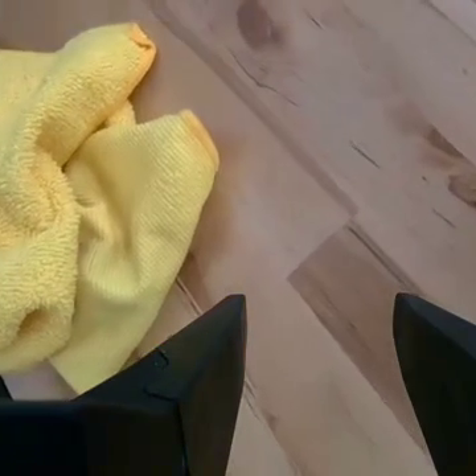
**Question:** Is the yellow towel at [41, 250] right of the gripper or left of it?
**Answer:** Left

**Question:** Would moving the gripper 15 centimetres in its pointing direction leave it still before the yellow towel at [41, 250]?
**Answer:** No

